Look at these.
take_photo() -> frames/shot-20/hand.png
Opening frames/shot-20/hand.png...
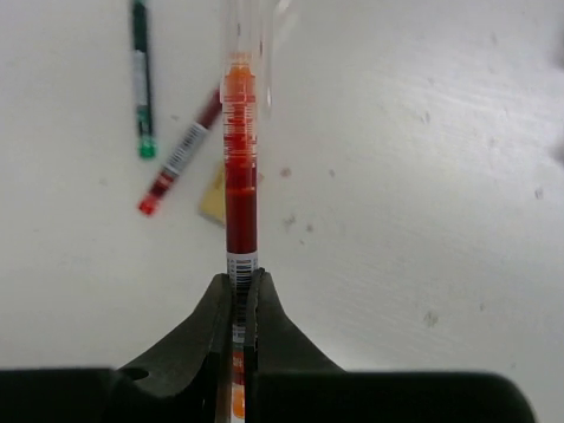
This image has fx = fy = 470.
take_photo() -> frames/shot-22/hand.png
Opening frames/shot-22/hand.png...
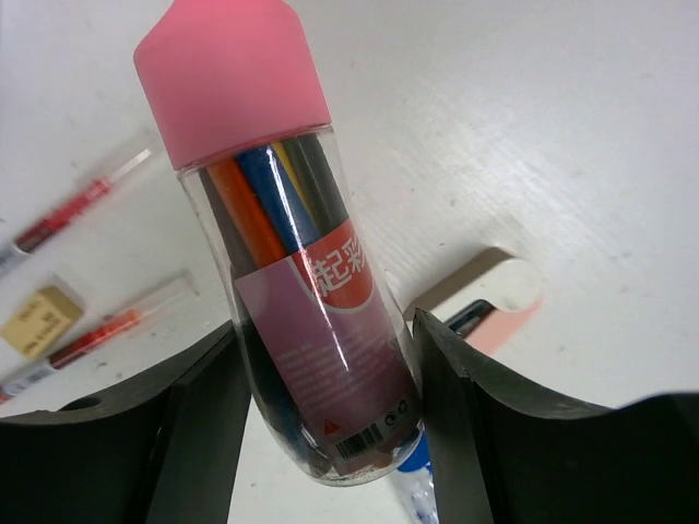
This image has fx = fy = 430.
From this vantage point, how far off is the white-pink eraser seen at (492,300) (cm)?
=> It's 19.6 cm away.
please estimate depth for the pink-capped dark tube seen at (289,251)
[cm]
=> That's 10.4 cm.
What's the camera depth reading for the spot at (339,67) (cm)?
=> The depth is 19.8 cm.
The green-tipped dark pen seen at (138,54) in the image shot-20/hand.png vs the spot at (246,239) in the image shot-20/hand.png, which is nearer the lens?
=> Closer: the spot at (246,239) in the image shot-20/hand.png
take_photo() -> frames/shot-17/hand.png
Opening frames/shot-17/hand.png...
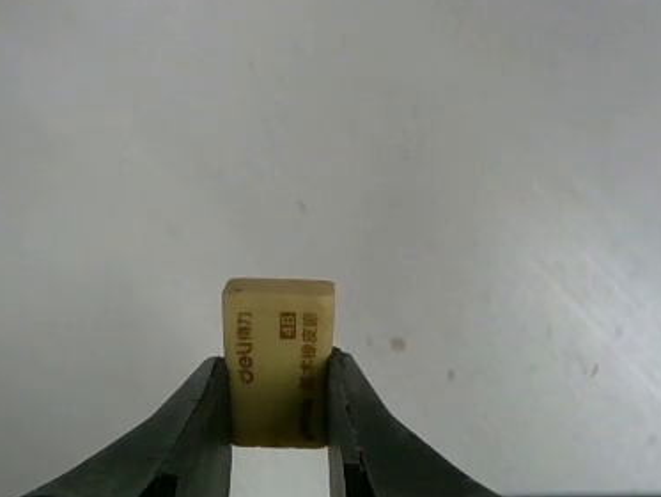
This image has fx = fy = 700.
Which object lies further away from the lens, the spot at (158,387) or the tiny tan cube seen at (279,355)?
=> The spot at (158,387) is farther.
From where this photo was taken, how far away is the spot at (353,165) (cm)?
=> Maybe 30.3 cm.
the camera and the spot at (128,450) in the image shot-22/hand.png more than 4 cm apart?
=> yes
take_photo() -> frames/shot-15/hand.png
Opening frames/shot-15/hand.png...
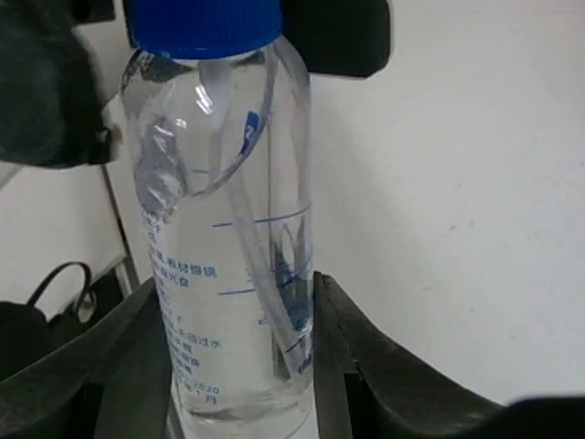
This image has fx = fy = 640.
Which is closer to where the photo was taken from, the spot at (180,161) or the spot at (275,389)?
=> The spot at (180,161) is the nearer one.
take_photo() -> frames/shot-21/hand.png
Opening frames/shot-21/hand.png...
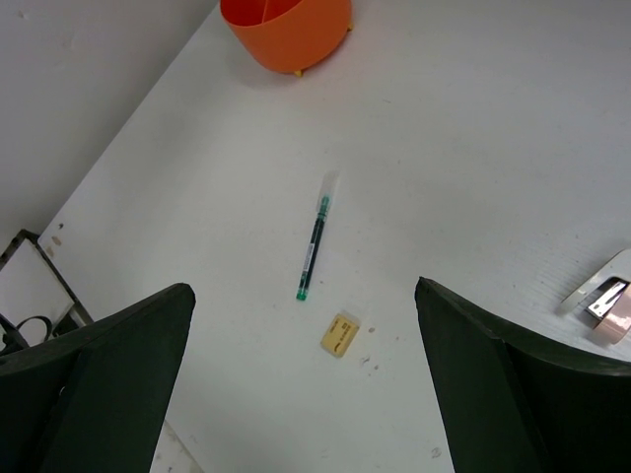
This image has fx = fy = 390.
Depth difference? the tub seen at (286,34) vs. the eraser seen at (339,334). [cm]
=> 8.2 cm behind.
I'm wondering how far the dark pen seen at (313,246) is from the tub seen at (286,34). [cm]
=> About 24.3 cm apart.
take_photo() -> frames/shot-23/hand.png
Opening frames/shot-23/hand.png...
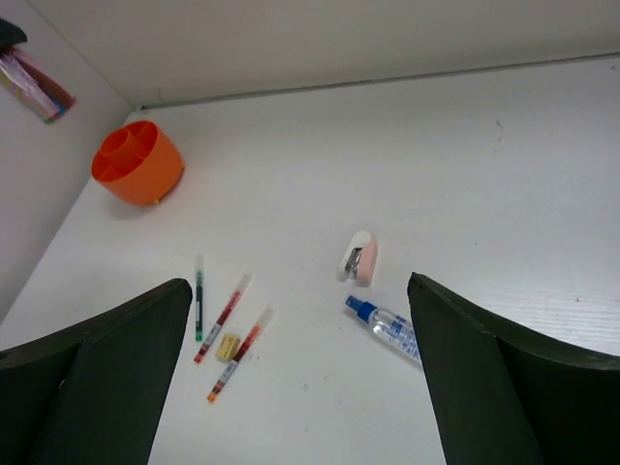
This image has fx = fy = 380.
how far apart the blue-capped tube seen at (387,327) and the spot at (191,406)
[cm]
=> Best guess: 27.9 cm.
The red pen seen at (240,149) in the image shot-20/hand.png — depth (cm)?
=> Approximately 13.7 cm.
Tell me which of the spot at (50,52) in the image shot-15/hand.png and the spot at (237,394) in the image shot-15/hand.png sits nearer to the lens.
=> The spot at (50,52) in the image shot-15/hand.png is the nearer one.
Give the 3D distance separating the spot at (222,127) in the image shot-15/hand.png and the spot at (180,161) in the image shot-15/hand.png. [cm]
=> roughly 0.9 cm
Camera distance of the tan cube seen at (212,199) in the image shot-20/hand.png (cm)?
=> About 24.8 cm.
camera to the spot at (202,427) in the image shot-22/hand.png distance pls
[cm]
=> The camera is 9.2 cm from the spot at (202,427) in the image shot-22/hand.png.
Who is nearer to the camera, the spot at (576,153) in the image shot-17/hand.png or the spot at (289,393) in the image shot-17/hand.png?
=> Should be the spot at (289,393) in the image shot-17/hand.png.
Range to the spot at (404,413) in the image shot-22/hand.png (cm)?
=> The camera is 11.6 cm from the spot at (404,413) in the image shot-22/hand.png.
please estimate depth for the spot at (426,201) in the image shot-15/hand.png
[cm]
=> It's roughly 40.3 cm from the lens.
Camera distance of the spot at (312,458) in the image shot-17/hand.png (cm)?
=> Close to 28.4 cm.
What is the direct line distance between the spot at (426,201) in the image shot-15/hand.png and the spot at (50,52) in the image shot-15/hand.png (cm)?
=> Around 35.3 cm.
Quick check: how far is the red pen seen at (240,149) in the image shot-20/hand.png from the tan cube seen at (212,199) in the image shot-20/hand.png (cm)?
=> I get 11.4 cm.
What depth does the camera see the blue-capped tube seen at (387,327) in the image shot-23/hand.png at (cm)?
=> Approximately 45.1 cm.
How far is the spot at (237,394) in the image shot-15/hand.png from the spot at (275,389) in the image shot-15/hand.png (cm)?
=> It comes to 0.8 cm.
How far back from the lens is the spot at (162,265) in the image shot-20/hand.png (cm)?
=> It's roughly 26.1 cm from the lens.
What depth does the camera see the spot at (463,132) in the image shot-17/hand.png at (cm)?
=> Roughly 30.3 cm.
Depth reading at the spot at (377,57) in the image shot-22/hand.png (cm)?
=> Maybe 19.7 cm.
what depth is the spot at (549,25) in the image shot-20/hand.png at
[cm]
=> I'd say 24.1 cm.
